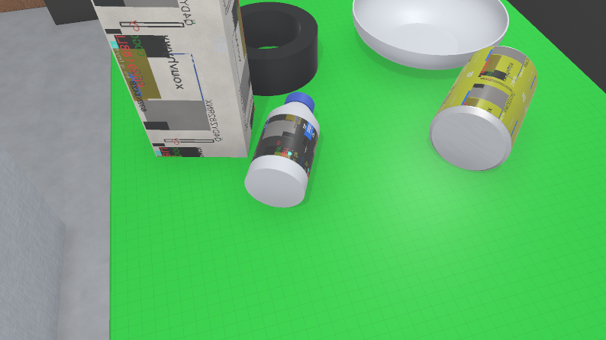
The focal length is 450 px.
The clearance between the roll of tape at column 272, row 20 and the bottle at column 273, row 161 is 4.3 cm.
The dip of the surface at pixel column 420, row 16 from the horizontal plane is 23 degrees.
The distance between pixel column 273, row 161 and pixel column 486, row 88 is 19.7 cm.
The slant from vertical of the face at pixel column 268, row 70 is 0 degrees.
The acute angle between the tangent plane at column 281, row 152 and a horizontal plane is 7 degrees.
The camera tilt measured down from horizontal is 49 degrees.
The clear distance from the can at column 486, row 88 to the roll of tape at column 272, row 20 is 15.3 cm.
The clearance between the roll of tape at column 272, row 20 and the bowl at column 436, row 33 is 4.5 cm.
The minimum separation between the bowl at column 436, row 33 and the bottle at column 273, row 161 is 10.7 cm.
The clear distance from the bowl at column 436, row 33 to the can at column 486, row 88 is 0.8 cm.
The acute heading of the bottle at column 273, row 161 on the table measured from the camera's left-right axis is 79 degrees.
